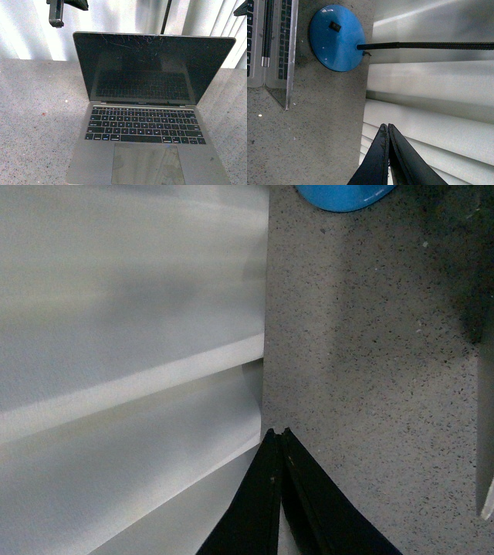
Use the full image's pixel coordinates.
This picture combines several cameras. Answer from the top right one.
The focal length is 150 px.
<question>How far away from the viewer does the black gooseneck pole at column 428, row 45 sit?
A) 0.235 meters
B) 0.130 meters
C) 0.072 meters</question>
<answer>A)</answer>
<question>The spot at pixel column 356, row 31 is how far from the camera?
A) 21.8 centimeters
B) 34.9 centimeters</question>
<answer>B)</answer>
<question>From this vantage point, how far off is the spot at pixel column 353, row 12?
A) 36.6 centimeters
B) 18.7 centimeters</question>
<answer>A)</answer>
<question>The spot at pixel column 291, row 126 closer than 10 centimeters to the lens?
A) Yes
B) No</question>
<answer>B)</answer>
